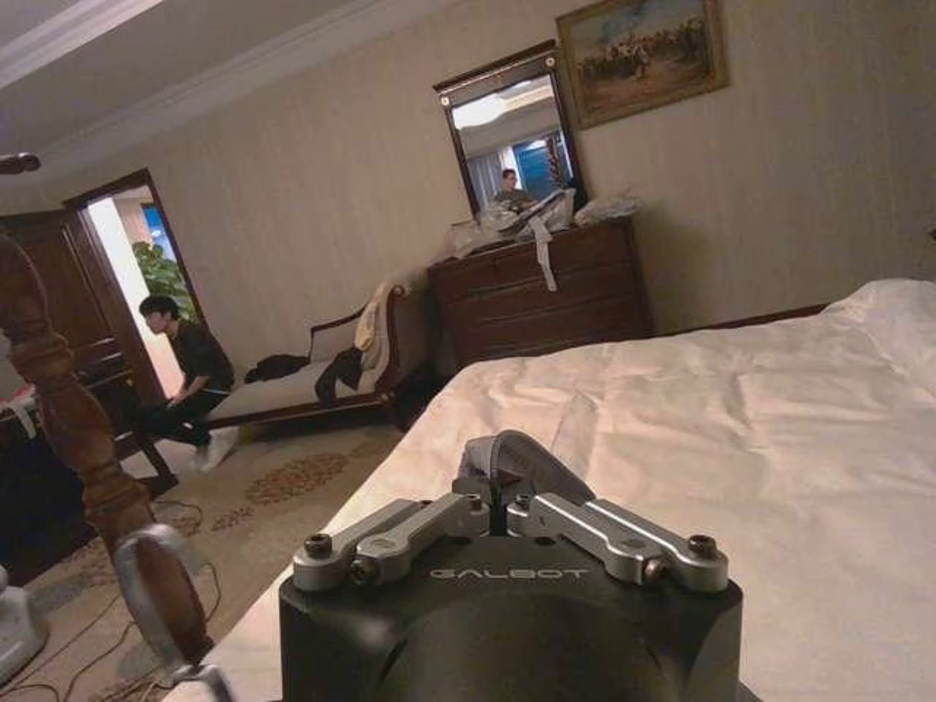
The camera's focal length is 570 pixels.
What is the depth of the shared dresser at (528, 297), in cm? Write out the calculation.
True span ≈ 114.9 cm
Endpoints: (442, 315), (640, 276)
Span in the image = √((640 - 442)² + (315 - 276)²) = 202 px
Distance = focal length × true span / span in the image = 570 × 114.9 / 202 = 324.2 cm
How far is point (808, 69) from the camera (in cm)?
296.5
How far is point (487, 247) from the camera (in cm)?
331.5
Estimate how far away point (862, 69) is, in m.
2.90
